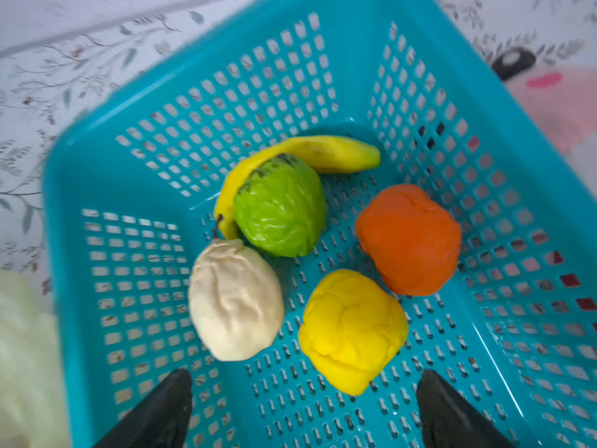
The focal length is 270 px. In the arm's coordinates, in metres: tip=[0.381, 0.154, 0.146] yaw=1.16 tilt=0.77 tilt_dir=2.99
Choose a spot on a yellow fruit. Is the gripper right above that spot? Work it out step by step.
Yellow fruit: pixel (354, 331)
Where the gripper would land: (330, 356)
Offset right in the picture: about 0.014 m
Offset up in the picture: about 0.013 m
Picture right, in the arm's axes = (cos(yaw), sin(yaw)) = (cos(1.16), sin(1.16)) = (0.399, 0.917)
Picture up, in the arm's axes = (-sin(yaw), cos(yaw)) = (-0.917, 0.399)
Move = offset right * picture right + offset up * picture up = 0.014 * (0.399, 0.917) + 0.013 * (-0.917, 0.399) = (-0.006, 0.018) m
Goal = tip + move = (0.381, 0.154) + (-0.006, 0.018) = (0.375, 0.172) m
Length of the move = sqrt((-0.006)^2 + 0.018^2) = 0.019 m
Lined up (within 0.02 m)? 0.019 < 0.02, so yes
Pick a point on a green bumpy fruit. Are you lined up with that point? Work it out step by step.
Green bumpy fruit: pixel (280, 203)
Where the gripper would land: (330, 356)
Offset right in the picture: about -0.030 m
Offset up in the picture: about 0.089 m
Picture right, in the arm's axes = (cos(yaw), sin(yaw)) = (cos(1.16), sin(1.16)) = (0.399, 0.917)
Picture up, in the arm's axes = (-sin(yaw), cos(yaw)) = (-0.917, 0.399)
Move = offset right * picture right + offset up * picture up = -0.030 * (0.399, 0.917) + 0.089 * (-0.917, 0.399) = (-0.094, 0.008) m
Goal = tip + move = (0.381, 0.154) + (-0.094, 0.008) = (0.287, 0.162) m
Length of the move = sqrt((-0.094)^2 + 0.008^2) = 0.094 m
Lined up (within 0.02 m)? 0.094 >= 0.02, so no
